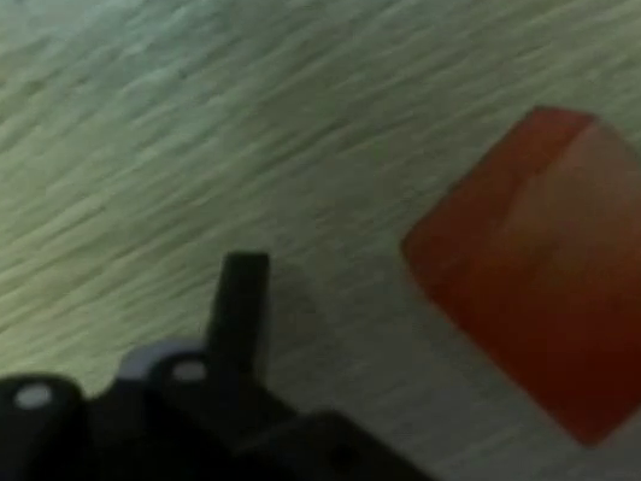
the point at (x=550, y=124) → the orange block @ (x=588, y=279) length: 3.0 cm.
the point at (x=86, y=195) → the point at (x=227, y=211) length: 2.8 cm.
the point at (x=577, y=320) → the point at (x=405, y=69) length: 5.9 cm.
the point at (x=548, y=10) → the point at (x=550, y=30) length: 0.4 cm.
